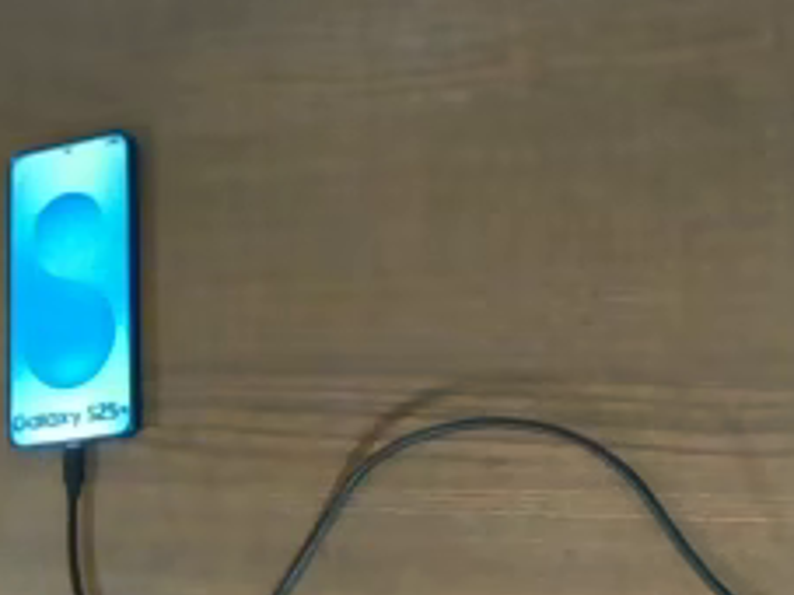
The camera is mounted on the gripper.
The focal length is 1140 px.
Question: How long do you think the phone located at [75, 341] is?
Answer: It's 15.8 centimetres long.

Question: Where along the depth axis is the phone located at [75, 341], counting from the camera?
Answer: It's 57.2 centimetres away.

